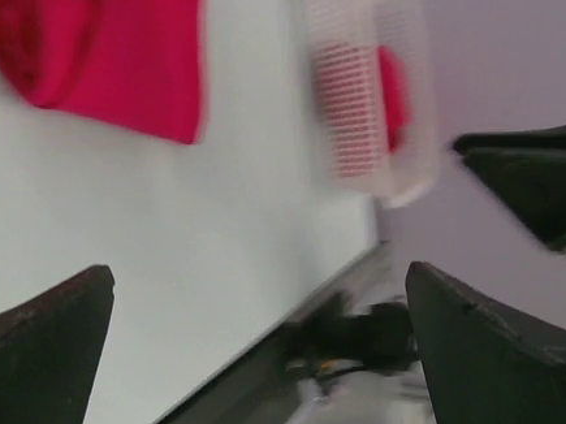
From the lens, the spot at (119,234) is about 42 cm away.
Of the spot at (194,53) and the spot at (366,141), the camera is closer to the spot at (194,53).
The real-world distance between the spot at (380,409) and the spot at (119,234) is approximately 70 cm.
